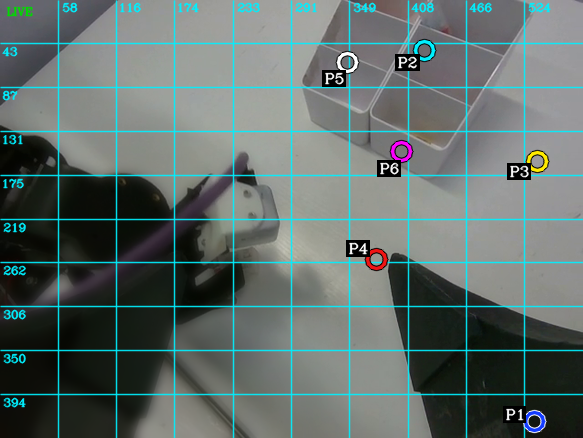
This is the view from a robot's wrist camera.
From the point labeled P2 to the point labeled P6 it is 113 mm.
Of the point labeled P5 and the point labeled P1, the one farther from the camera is the point labeled P5.
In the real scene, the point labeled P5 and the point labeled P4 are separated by 231 mm, point to point.
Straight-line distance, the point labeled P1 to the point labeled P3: 443 mm.
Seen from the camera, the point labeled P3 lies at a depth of 418 mm.
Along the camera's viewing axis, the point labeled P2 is 397 mm out.
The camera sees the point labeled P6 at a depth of 415 mm.
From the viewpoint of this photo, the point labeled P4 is 409 mm away.
